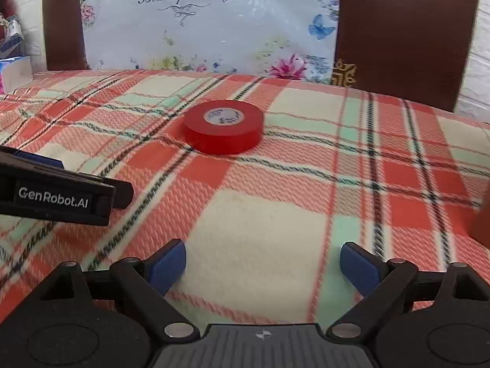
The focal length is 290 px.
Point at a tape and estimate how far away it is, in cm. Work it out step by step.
Location: (223, 130)
Edges: (183, 127), (263, 127)
Span in the image = 263 - 183 = 80 px
True span ≈ 6.6 cm
Depth = focal length × true span / span in the image = 290 × 6.6 / 80 = 23.9 cm
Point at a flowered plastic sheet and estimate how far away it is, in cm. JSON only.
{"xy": [208, 5], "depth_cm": 35.9}
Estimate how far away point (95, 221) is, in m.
0.10
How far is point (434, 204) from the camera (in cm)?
18.8
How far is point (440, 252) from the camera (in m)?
0.15
